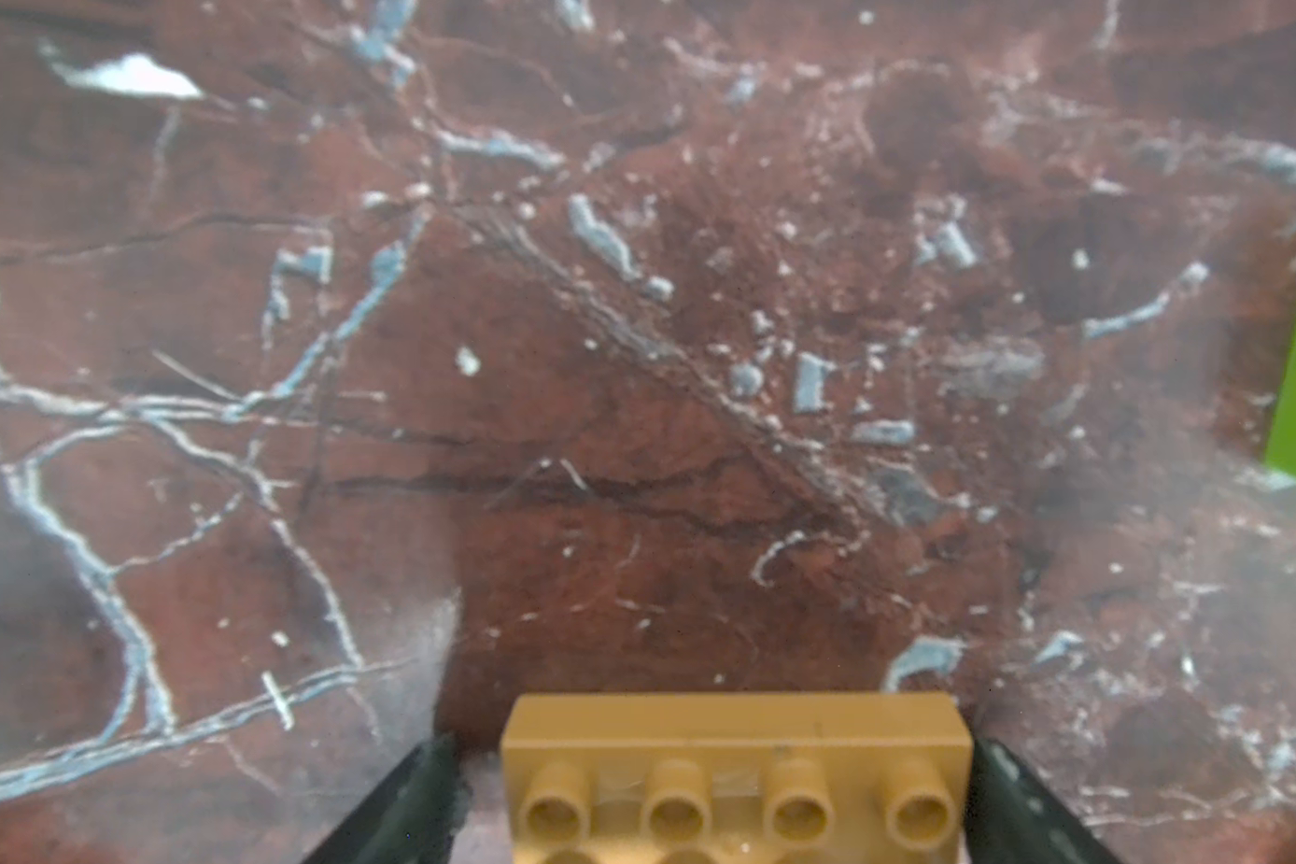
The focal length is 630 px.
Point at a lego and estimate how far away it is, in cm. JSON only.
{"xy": [697, 813], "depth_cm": 8.5}
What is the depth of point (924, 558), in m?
0.088
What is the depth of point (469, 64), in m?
0.073
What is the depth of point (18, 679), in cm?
9.3
